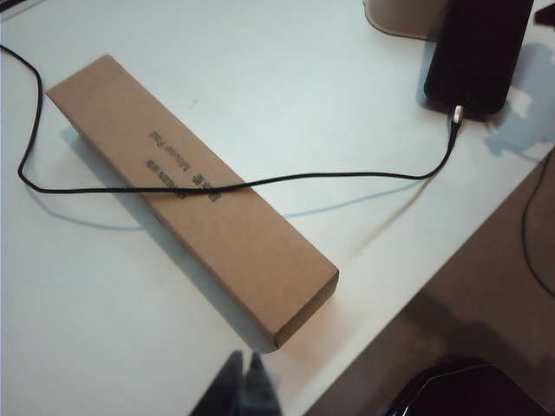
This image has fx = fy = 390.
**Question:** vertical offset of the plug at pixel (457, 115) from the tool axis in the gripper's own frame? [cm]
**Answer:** down 3.1

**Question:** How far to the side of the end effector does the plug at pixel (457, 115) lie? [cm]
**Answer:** right 17.9

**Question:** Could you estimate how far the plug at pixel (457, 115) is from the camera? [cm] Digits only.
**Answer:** 39.8

